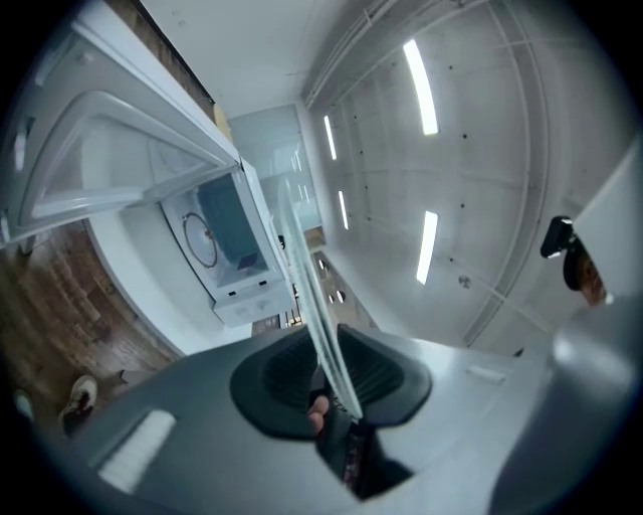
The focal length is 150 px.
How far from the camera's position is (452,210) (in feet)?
6.33

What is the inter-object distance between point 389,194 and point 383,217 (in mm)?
725

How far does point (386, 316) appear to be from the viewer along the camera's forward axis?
2.92 metres

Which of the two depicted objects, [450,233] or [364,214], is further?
[364,214]

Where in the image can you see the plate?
[305, 283]

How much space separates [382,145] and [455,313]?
3.96 metres

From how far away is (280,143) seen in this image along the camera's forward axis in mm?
3793

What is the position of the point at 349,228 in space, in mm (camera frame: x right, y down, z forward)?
(1097, -896, 5475)

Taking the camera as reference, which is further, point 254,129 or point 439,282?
point 254,129

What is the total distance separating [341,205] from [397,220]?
2.15 metres

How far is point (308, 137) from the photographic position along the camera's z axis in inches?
151.12

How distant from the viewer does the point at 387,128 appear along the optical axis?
2648 mm

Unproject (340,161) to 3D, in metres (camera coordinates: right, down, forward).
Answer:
(0.655, -2.912, 4.344)

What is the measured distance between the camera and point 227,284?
0.39m

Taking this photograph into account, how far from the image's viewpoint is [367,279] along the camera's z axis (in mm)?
3975

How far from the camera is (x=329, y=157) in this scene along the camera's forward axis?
13.914ft

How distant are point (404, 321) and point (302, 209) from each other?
4.27 m
